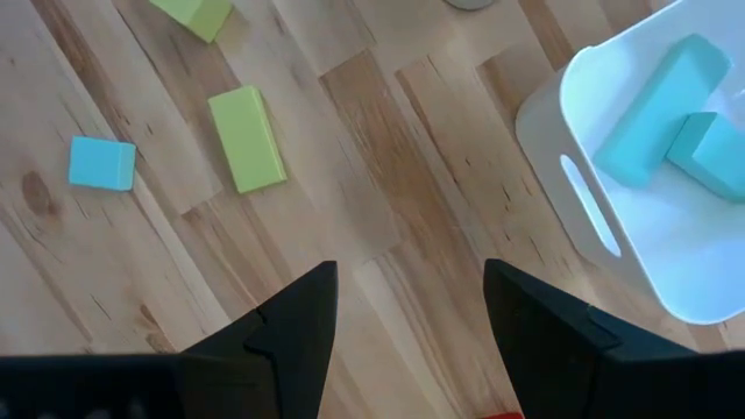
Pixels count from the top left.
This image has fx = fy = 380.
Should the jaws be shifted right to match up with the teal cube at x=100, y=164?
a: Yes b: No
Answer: b
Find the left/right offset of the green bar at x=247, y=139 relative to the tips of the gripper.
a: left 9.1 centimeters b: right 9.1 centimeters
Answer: a
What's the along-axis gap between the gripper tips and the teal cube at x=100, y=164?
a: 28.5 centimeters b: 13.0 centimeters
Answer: b
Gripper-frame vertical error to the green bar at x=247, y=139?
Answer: Up 1.6 centimeters
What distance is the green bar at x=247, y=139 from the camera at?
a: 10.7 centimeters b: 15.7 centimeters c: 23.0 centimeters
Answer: c
